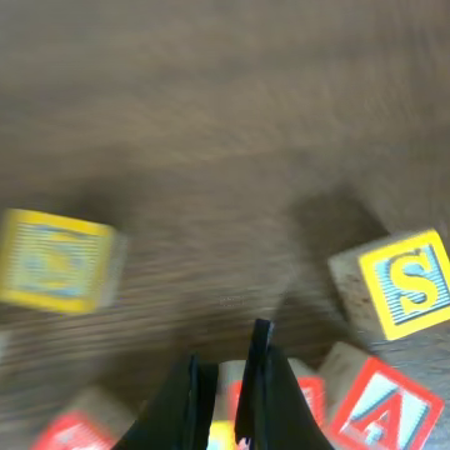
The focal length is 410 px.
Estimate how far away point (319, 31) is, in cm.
17.9
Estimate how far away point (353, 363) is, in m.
0.144
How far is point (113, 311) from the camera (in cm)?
16.2
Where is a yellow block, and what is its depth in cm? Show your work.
Pixel: (53, 260)
Opposite edges: (47, 310), (66, 216)
Size in the image = sqrt((66 - 47)**2 + (310 - 216)**2) = 96 px
True size ~ 3.1 cm
Depth = focal length * true size / size in the image = 410 * 3.1 / 96 = 13.2 cm
